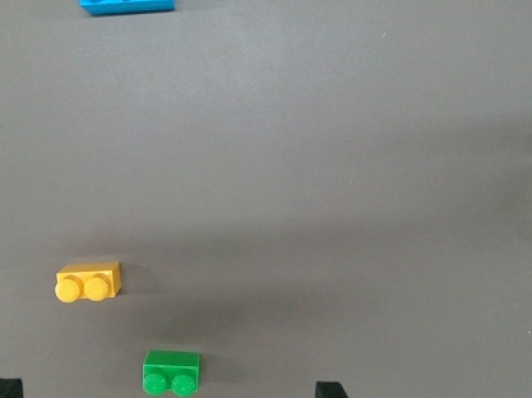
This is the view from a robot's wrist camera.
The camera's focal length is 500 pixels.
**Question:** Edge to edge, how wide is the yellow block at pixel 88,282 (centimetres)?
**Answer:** 3.8cm or so.

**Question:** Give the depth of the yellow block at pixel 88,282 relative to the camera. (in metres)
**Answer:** The yellow block at pixel 88,282 sits about 0.528m away.

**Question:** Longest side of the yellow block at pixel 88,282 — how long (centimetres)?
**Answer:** About 6.9cm.

